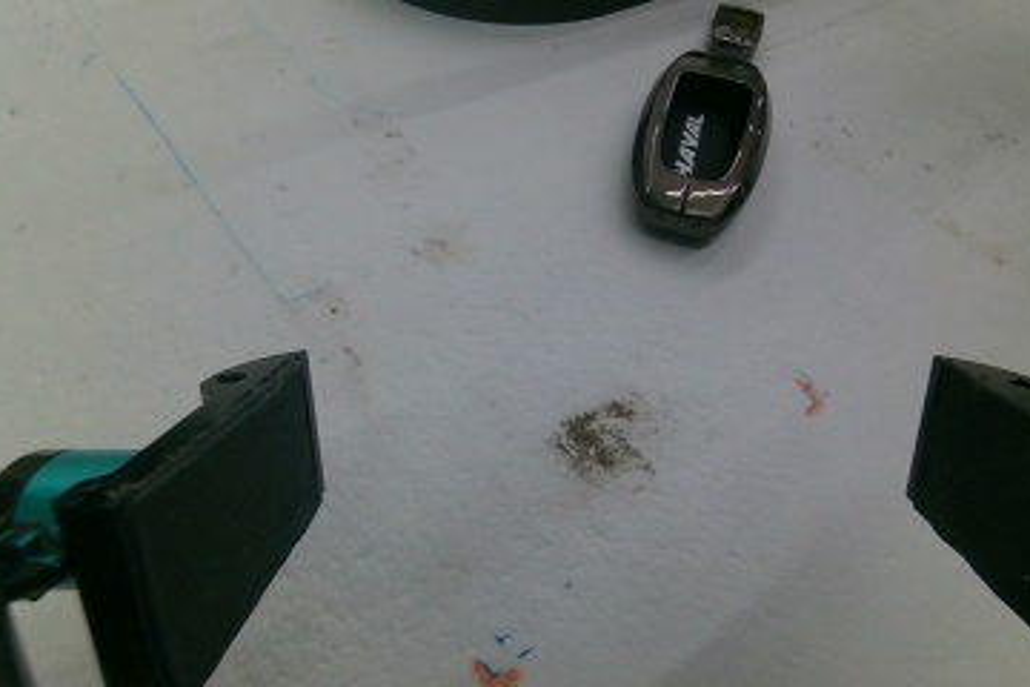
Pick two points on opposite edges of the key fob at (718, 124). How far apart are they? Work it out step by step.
True size: about 4.0 cm
Endpoints: (644, 106), (766, 136)
Size in the image = sqrt((766 - 644)^2 + (136 - 106)^2) = 126 px
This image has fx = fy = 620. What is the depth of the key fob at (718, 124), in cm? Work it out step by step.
Depth = focal length * true size / size in the image = 620 * 4.0 / 126 = 19.7 cm
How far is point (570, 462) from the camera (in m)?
0.143
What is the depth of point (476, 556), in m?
0.129
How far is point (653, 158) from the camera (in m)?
0.186
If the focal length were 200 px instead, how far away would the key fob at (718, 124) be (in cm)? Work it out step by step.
Depth = focal length * true size / size in the image = 200 * 4.0 / 126 = 6.3 cm
